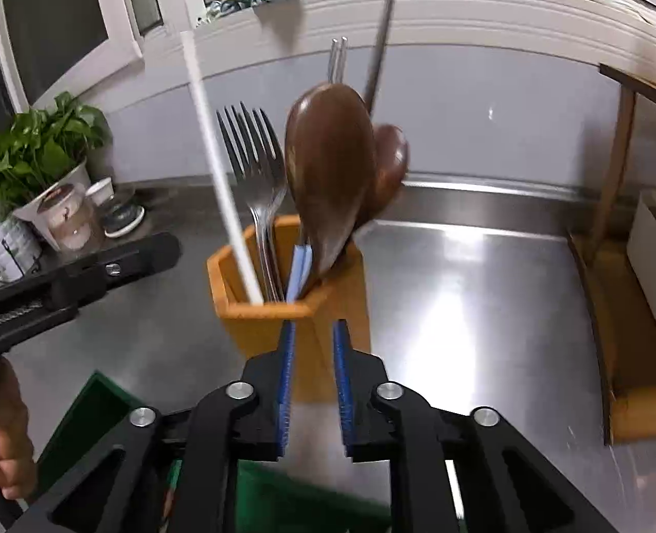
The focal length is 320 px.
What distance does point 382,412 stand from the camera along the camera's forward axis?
7.0 centimetres

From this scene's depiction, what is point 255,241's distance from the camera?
19.3 cm

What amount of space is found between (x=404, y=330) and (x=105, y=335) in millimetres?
303

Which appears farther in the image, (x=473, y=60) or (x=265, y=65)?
(x=265, y=65)

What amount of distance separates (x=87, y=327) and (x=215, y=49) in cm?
35.4

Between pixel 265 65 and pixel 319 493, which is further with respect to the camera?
pixel 265 65

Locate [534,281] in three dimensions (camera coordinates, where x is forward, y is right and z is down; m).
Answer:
(0.249, 0.192, 0.016)

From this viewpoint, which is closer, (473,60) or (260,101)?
(473,60)

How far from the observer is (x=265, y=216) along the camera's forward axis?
0.189 metres

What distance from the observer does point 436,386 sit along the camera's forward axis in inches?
7.89

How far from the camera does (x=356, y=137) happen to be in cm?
10.5

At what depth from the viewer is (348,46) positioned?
0.244 m

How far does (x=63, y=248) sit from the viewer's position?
0.390 metres

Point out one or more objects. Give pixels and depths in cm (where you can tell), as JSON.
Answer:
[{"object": "wooden rack", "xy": [617, 280]}, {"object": "potted plant", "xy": [39, 147]}, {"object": "green mat", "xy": [307, 518], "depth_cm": 13.7}, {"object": "long white stick", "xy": [219, 173]}]

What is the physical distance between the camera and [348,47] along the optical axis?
0.245 meters

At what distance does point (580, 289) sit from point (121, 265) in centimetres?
34.9

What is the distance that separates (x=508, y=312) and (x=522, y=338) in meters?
0.029

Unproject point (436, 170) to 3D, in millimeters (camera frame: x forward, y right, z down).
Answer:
(309, 115, -100)
